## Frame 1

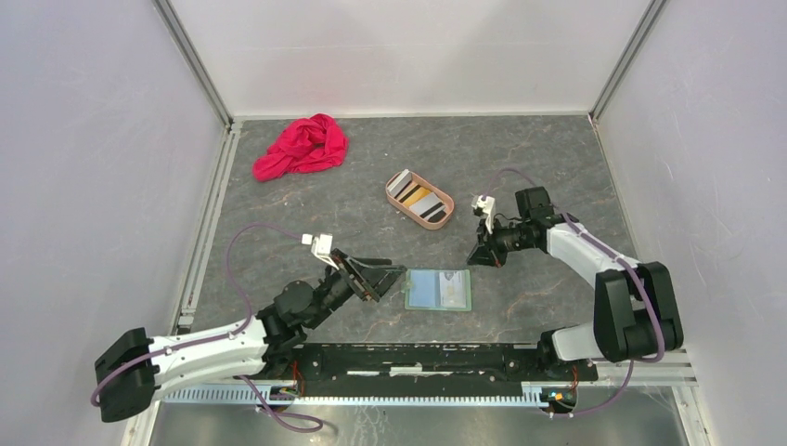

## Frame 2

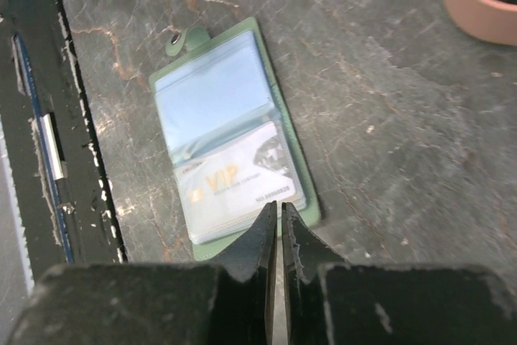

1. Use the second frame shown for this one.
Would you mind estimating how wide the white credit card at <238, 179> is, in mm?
54mm
